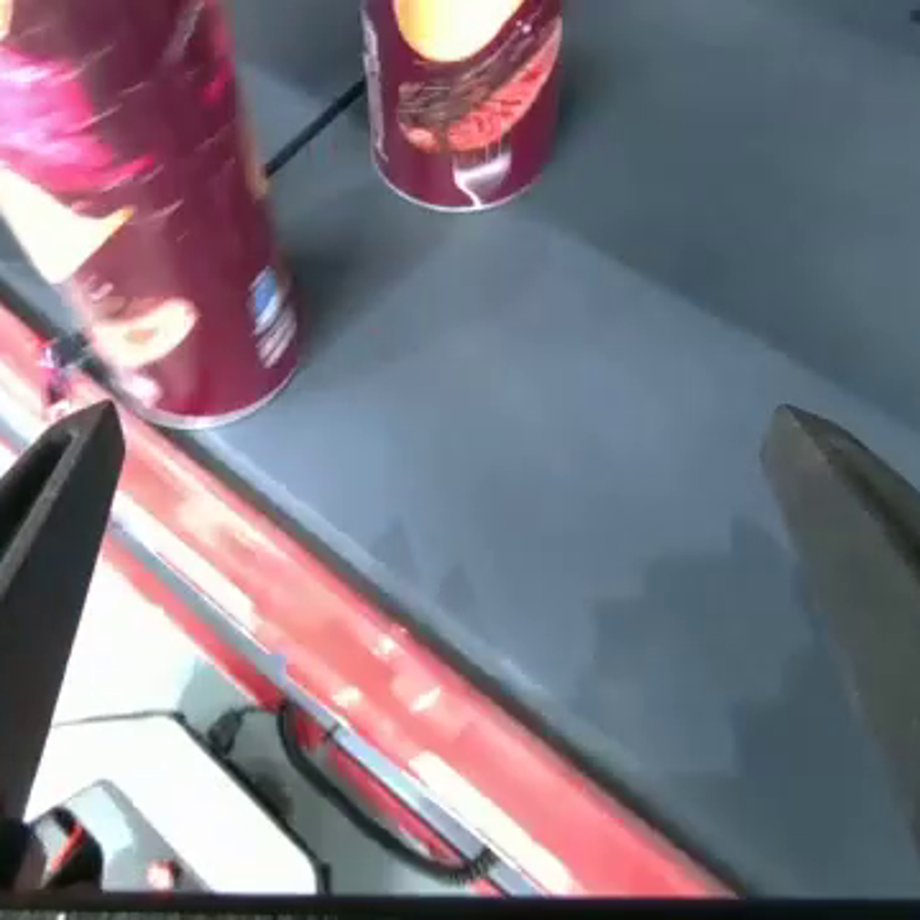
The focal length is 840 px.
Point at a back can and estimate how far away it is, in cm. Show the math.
Position in the image: (461, 93)
Endpoints: (369, 106), (555, 106)
Apparent span = 555 - 369 = 186 px
Actual span ≈ 6.2 cm
Depth = focal length * actual span / apparent span = 840 * 6.2 / 186 = 28.0 cm
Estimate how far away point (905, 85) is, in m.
0.31
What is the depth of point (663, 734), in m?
0.22
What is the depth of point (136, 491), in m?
0.27
